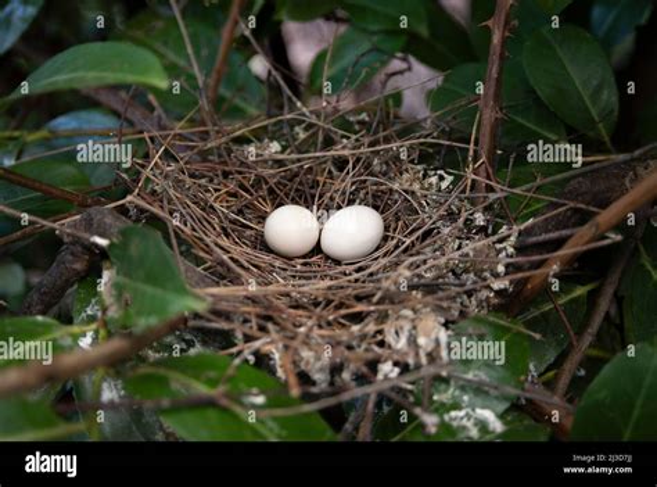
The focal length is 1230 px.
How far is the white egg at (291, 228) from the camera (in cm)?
66.1
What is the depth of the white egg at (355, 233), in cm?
65.3
